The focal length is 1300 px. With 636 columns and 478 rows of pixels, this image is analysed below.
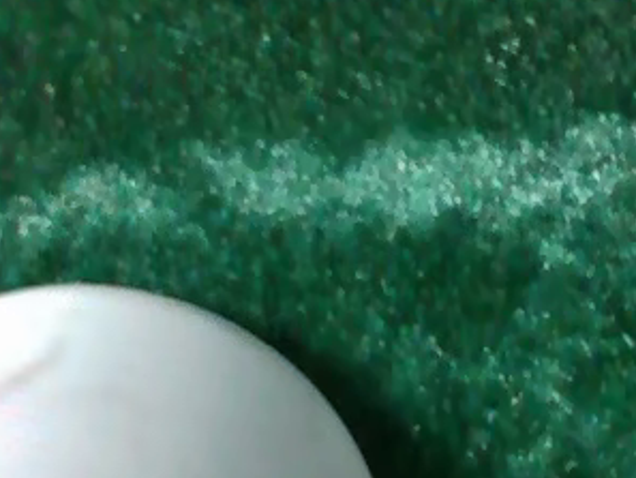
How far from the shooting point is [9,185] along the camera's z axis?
0.512 ft

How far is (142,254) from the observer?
15.5 cm

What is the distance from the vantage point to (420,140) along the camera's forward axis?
14.5 cm

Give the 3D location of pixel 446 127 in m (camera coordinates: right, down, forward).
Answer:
(0.014, -0.012, 0.144)

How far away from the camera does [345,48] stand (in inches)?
5.68

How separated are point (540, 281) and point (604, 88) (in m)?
0.022

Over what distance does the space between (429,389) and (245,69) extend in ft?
0.140

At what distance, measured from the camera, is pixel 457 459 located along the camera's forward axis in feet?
0.510

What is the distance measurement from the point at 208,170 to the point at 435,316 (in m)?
0.031

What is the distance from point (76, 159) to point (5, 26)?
17 mm

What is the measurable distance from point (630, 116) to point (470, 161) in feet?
0.058

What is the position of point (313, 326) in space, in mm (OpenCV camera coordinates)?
(-1, 10, 154)

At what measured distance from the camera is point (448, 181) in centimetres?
14.6

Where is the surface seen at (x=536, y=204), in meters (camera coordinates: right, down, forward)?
(0.024, -0.004, 0.145)

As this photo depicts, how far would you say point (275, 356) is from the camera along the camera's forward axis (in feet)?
0.462

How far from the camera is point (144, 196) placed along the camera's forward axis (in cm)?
15.3

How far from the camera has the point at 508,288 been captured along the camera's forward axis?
0.486 feet
